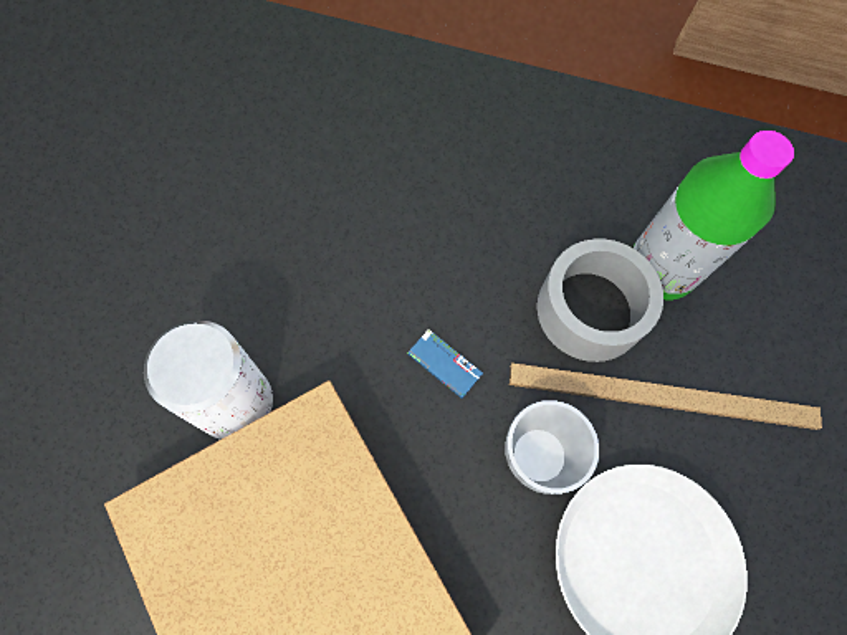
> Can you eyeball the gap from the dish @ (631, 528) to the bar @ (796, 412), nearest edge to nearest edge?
around 6 cm
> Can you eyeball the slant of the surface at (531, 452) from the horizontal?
around 0 deg
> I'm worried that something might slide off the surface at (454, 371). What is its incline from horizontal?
around 0 deg
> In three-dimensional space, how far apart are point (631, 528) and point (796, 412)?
around 19 cm
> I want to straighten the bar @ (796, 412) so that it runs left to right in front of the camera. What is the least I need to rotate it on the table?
around 8 deg
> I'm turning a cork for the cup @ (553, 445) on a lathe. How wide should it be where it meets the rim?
around 6 cm
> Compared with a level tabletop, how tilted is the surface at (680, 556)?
around 0 deg
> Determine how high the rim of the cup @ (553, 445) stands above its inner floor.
around 5 cm
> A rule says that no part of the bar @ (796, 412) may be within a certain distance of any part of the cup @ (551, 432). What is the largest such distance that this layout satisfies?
around 3 cm
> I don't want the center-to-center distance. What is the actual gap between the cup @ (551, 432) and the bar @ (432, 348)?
around 5 cm
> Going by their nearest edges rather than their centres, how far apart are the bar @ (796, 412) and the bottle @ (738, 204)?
around 9 cm
